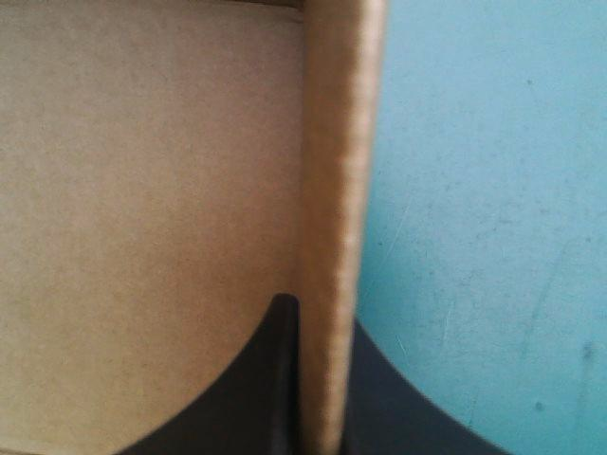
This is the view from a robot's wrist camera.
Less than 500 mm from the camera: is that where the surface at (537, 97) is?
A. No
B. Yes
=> B.
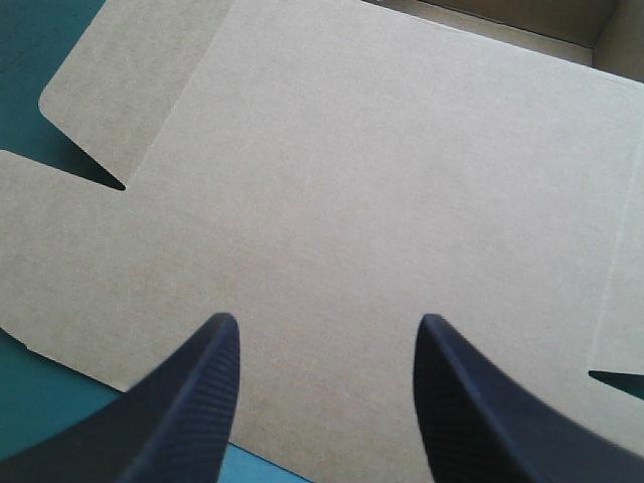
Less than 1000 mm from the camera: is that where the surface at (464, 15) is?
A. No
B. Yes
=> B.
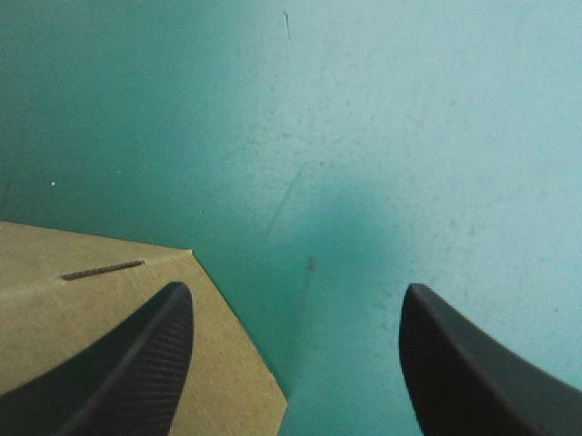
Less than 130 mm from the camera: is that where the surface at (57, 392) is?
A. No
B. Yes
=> B.
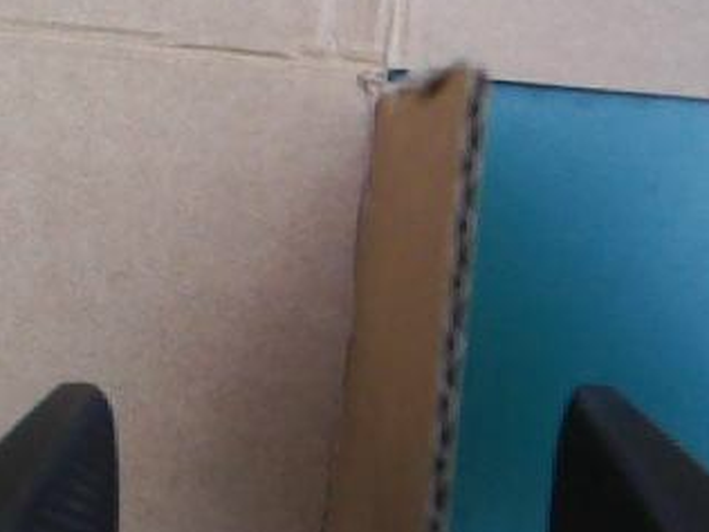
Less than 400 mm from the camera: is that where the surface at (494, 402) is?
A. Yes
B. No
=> A.
